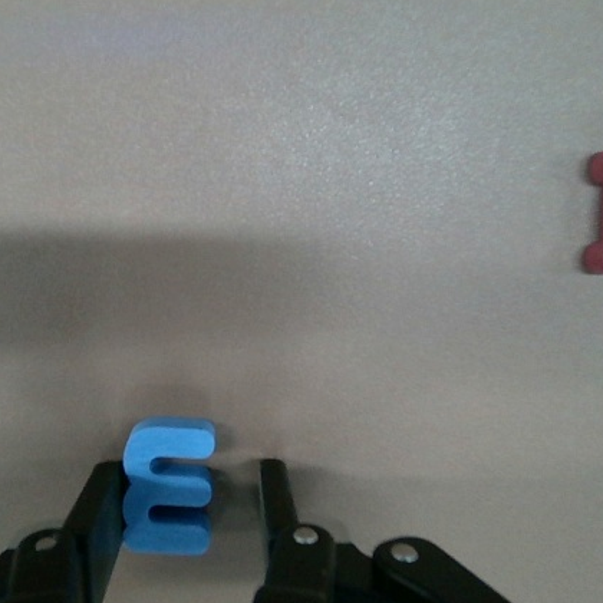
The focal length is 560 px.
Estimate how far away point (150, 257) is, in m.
0.145
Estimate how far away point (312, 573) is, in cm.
10.2
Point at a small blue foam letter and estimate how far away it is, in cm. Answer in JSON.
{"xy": [165, 497], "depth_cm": 14.6}
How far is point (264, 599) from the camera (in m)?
0.090
